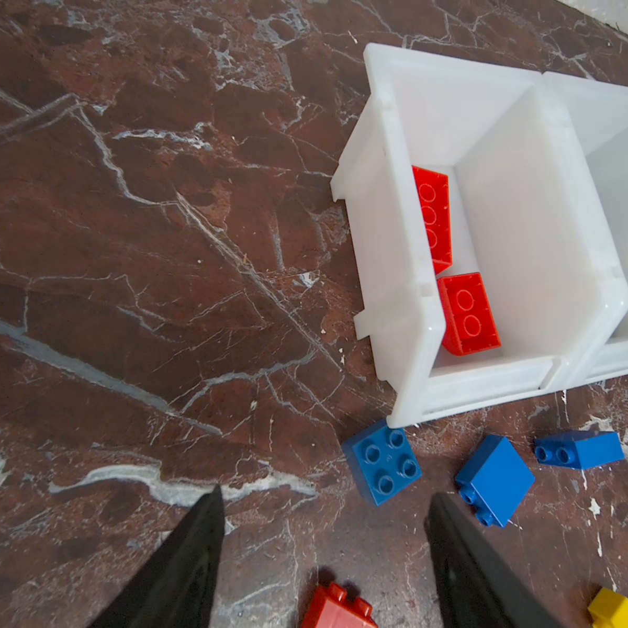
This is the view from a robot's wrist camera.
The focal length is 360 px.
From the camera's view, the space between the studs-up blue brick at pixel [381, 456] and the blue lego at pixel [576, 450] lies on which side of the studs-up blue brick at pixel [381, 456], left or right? right
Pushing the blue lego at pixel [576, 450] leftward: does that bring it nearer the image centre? yes
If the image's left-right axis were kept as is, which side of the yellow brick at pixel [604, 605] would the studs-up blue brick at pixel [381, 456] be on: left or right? left
